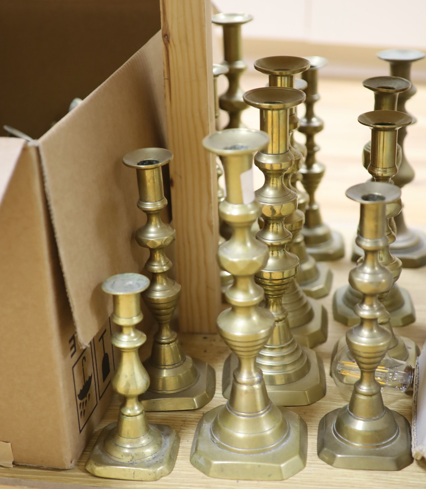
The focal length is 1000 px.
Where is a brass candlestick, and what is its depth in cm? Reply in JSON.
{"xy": [247, 332], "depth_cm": 79.9}
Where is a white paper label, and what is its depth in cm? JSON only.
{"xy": [247, 186], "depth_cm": 77.0}
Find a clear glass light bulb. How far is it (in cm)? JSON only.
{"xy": [382, 375], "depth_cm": 92.2}
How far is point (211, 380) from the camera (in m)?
0.94
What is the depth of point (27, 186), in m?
0.75
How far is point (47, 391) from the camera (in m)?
0.81
